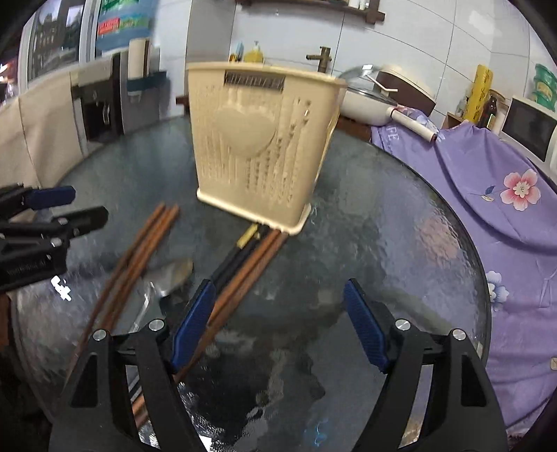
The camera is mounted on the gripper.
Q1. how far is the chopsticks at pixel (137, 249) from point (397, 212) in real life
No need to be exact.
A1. 14 inches

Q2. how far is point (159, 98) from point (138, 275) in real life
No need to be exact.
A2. 40 inches

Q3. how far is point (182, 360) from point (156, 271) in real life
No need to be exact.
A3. 5 inches

